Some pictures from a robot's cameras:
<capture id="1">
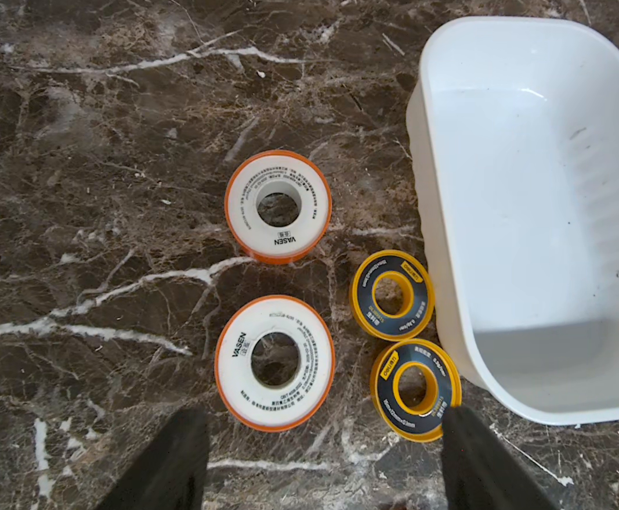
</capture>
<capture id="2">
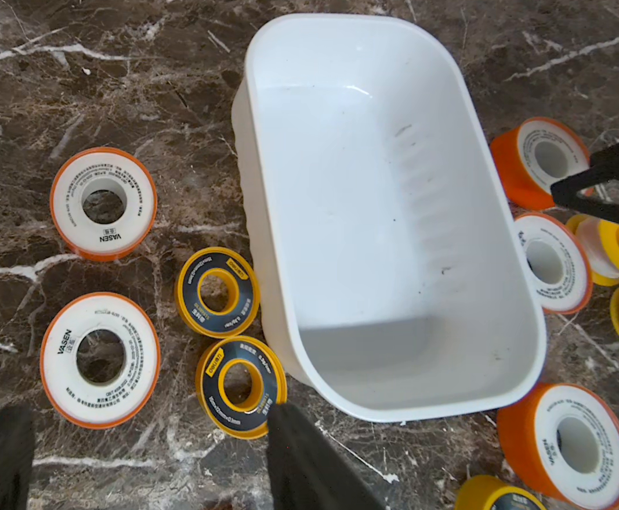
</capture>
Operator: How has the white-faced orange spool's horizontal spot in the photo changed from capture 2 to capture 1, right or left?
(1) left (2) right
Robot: (2)
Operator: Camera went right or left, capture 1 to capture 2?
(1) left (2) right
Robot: (2)
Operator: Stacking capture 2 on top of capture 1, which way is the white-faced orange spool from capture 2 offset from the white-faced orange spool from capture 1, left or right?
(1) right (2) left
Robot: (2)
